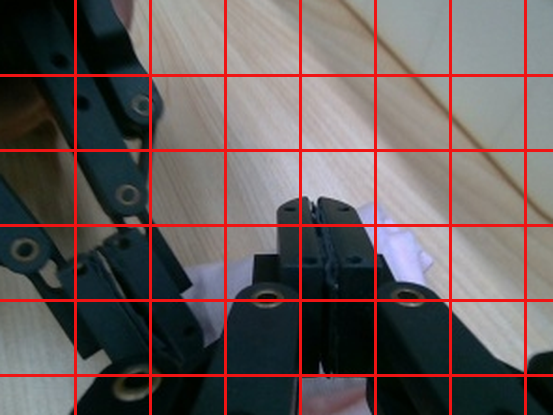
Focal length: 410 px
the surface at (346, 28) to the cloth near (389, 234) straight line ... 17 cm
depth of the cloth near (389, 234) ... 12 cm
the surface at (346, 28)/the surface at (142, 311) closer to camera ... the surface at (142, 311)
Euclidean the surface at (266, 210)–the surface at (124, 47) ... 9 cm
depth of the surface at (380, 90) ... 21 cm
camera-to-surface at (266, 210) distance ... 17 cm
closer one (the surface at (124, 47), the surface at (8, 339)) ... the surface at (124, 47)
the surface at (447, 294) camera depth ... 15 cm
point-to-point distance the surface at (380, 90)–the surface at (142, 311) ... 17 cm
